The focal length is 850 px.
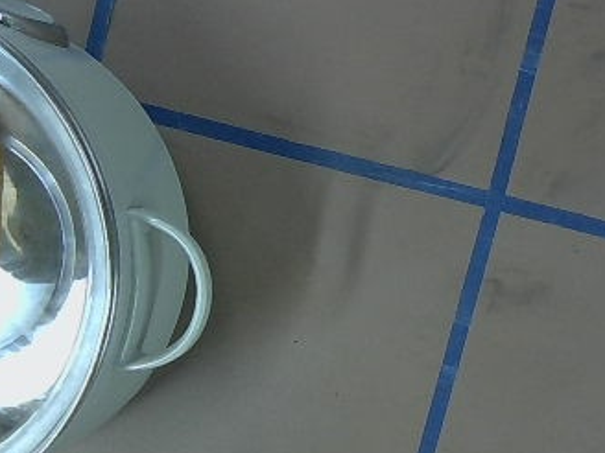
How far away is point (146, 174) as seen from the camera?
43.2 cm

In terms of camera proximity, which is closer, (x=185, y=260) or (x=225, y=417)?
(x=185, y=260)

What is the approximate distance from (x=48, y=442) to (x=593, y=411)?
11.81 inches

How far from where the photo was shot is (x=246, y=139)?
50.3 centimetres

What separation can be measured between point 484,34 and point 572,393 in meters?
0.217

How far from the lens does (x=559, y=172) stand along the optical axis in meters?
0.482

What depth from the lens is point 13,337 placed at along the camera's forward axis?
17.11 inches

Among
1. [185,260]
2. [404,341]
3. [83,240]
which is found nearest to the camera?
[83,240]

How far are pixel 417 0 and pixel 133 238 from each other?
21.5 cm

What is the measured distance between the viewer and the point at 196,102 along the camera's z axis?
19.91 inches

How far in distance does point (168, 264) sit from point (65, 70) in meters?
0.103

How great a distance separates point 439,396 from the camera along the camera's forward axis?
1.636 feet

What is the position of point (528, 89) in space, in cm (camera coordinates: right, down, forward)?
(13.0, -8.0, 48.1)

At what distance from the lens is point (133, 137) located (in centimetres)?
43.7

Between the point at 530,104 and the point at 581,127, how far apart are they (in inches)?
1.30

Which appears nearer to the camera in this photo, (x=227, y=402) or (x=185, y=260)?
(x=185, y=260)

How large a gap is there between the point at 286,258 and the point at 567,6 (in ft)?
0.714

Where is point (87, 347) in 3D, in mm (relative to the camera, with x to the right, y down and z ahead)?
(-93, 53, 389)

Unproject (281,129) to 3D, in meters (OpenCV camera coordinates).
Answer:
(-0.012, -0.056, 0.501)

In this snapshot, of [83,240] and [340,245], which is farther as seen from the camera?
[340,245]

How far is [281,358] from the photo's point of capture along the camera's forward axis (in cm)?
50.9

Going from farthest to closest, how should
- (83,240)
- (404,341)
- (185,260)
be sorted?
(404,341) > (185,260) > (83,240)

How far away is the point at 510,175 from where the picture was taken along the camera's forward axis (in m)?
0.486
